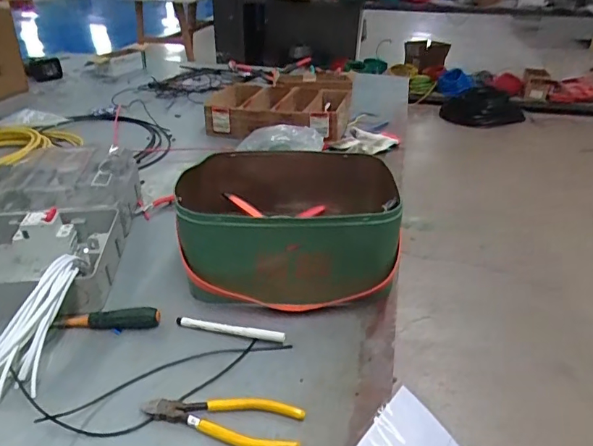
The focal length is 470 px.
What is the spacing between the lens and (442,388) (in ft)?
4.261

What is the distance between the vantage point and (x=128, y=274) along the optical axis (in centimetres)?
69.2

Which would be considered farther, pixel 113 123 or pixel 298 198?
pixel 113 123

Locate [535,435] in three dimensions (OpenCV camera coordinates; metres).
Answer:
(0.610, 0.543, 1.201)

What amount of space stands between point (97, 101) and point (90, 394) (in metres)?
1.011

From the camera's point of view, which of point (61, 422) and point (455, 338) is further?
point (455, 338)

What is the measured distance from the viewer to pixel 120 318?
0.577 meters

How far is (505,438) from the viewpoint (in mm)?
1177

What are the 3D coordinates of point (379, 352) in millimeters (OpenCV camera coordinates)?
(98, 154, 556)

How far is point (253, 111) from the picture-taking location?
1.137m

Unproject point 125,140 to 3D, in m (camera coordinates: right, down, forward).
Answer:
(-0.434, -0.211, 1.182)

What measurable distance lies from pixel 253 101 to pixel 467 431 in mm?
973

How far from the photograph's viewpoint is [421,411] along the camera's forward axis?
51.3 centimetres

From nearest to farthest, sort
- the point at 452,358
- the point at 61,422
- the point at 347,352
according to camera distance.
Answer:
the point at 61,422 → the point at 347,352 → the point at 452,358

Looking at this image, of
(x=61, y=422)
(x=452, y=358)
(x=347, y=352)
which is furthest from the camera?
(x=452, y=358)

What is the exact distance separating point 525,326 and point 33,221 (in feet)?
5.063

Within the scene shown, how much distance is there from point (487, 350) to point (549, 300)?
1.391ft

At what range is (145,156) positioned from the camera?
1.032m

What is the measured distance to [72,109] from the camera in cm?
132.2

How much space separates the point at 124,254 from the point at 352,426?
434 millimetres

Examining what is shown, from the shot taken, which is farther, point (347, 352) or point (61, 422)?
point (347, 352)

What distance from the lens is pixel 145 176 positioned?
39.93 inches

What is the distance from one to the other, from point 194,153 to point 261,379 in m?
0.658
